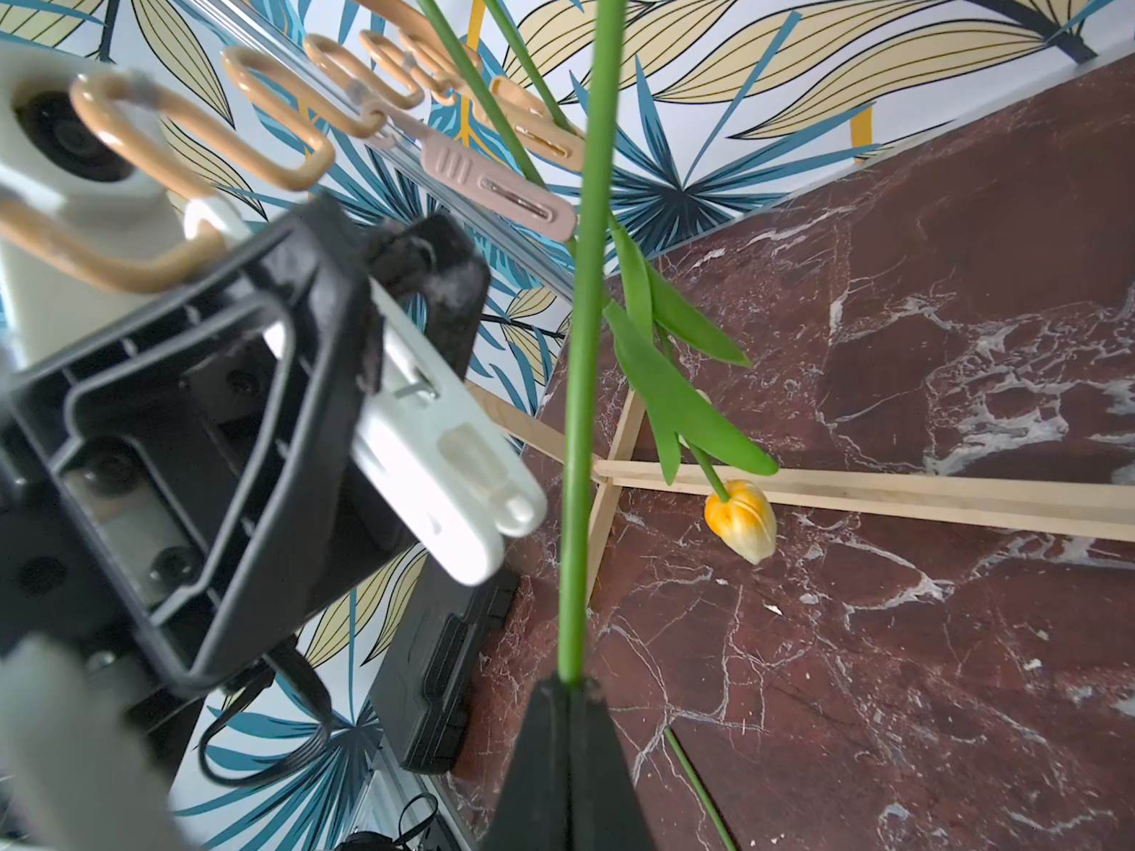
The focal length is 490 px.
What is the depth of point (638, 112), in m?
0.562
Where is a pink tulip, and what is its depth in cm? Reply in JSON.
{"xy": [585, 373], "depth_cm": 8.0}
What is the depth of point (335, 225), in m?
0.067
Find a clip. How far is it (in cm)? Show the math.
Position in the image: (451, 479)
Endpoints: (369, 479), (472, 395)
Size in pixels = sqrt((472 - 369)^2 + (479 - 395)^2) = 133 px
True size ≈ 2.2 cm
Depth = focal length * true size / size in pixels = 490 * 2.2 / 133 = 8.1 cm
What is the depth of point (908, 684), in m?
0.287
